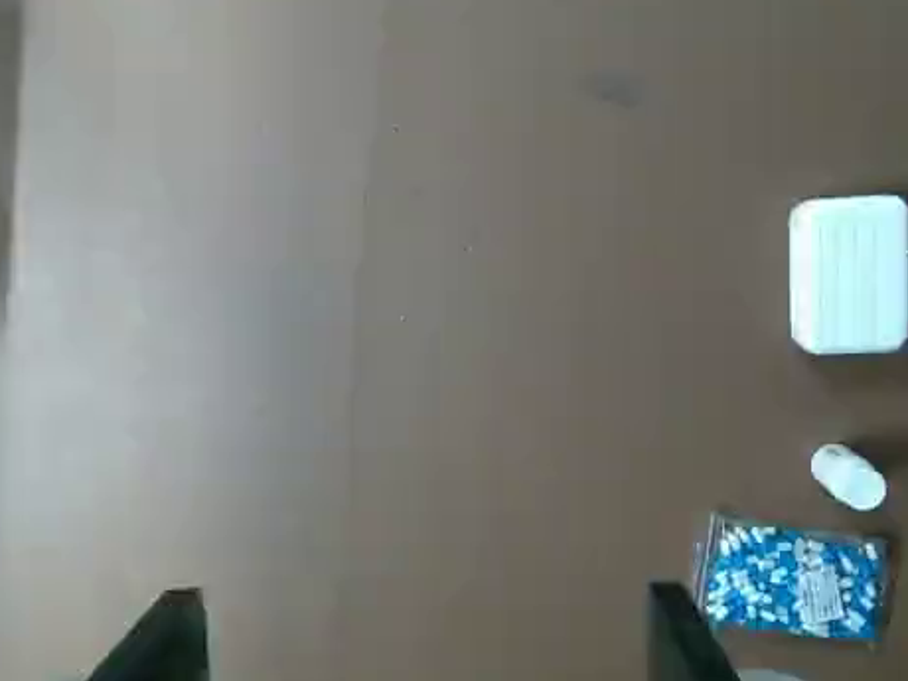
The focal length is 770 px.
What's your best estimate of how long the blue packet is? Maybe 14.3 cm.
How much distance separates the camera from the small white box? That's 51.7 cm.
distance from the blue packet @ (784,579) to the small white box @ (855,271)? ~23.7 cm
Could you tell me the width of the blue packet? That'd be about 8.0 cm.
